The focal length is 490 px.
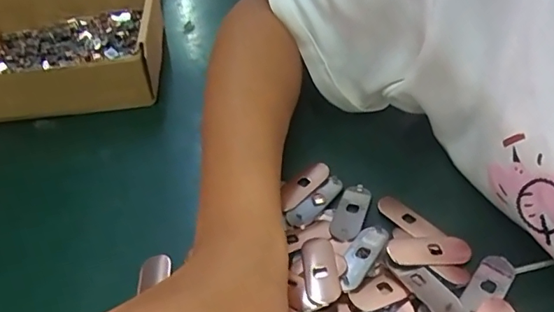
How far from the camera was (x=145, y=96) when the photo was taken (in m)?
0.397

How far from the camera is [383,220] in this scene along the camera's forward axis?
0.306m

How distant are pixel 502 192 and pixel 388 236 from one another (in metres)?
0.071

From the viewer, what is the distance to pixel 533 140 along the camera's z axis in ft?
0.830

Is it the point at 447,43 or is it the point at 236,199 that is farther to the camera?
the point at 447,43

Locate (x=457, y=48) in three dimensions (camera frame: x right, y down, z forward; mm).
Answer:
(102, -61, 278)

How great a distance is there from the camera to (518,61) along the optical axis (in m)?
0.252

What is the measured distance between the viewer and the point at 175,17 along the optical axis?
0.503 meters

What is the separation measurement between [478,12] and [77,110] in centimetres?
30.4

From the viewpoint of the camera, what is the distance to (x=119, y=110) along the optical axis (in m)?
0.405

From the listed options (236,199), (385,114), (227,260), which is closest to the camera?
(227,260)

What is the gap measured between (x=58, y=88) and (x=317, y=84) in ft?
0.646

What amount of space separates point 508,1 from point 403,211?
0.446 feet

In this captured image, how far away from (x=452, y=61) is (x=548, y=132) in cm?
6.8

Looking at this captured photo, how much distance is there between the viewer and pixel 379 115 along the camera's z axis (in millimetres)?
384

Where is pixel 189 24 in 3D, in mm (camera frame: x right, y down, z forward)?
(-89, -134, 504)

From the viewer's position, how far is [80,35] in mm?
454

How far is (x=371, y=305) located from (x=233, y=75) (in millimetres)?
160

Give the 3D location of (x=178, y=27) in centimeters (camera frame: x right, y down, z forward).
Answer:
(-9.9, -12.8, 49.2)

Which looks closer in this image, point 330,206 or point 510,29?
point 510,29

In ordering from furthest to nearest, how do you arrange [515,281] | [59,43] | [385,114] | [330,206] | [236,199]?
[59,43]
[385,114]
[330,206]
[515,281]
[236,199]

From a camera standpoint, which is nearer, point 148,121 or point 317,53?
point 317,53

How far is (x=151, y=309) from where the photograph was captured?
0.594 feet
